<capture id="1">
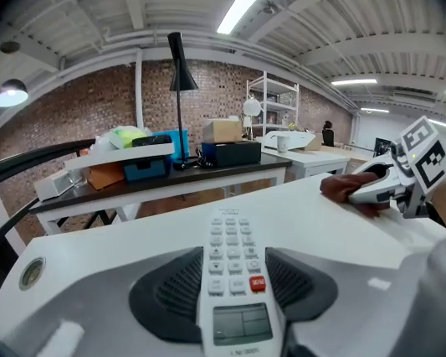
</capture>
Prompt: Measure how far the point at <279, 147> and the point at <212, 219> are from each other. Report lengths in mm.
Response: 648 mm

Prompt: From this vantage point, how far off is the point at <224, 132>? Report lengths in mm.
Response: 469 mm

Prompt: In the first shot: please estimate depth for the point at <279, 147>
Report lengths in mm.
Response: 642 mm

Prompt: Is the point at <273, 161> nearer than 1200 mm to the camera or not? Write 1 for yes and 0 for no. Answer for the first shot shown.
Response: 1

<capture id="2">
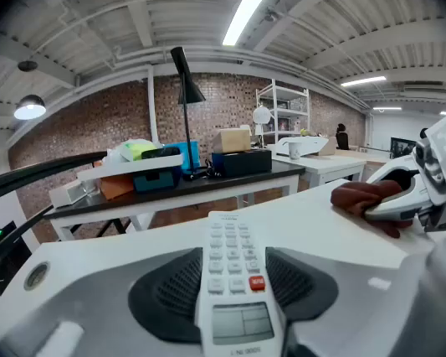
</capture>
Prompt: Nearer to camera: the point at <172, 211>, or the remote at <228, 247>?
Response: the remote at <228, 247>

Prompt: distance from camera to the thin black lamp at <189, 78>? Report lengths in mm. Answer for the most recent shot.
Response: 444 mm

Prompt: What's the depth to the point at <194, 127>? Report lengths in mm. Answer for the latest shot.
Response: 2351 mm

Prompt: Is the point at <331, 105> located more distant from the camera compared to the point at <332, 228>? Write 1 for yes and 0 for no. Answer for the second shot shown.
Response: 1

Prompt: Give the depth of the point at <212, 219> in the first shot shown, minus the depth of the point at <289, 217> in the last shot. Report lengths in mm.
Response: -63 mm

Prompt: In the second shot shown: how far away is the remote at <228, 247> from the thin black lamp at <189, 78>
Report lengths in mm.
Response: 601 mm

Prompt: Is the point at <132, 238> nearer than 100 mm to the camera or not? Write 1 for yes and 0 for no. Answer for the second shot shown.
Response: 0

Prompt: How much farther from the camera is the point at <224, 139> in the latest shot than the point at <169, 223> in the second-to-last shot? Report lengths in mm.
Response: 286 mm

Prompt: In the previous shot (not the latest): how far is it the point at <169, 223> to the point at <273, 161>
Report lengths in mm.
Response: 502 mm

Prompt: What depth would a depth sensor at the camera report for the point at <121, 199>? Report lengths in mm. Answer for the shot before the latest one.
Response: 349 mm

